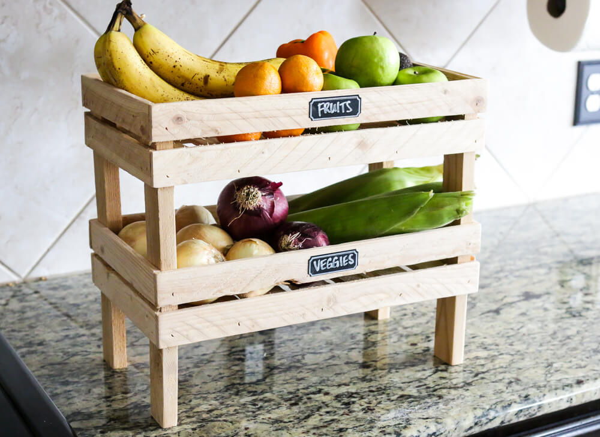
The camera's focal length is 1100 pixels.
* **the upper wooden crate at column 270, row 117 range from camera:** 1.24 m
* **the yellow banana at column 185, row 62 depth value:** 1.33 m
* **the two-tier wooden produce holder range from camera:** 1.30 m
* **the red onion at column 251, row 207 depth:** 1.38 m
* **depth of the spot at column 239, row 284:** 1.28 m
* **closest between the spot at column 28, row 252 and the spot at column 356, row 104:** the spot at column 356, row 104
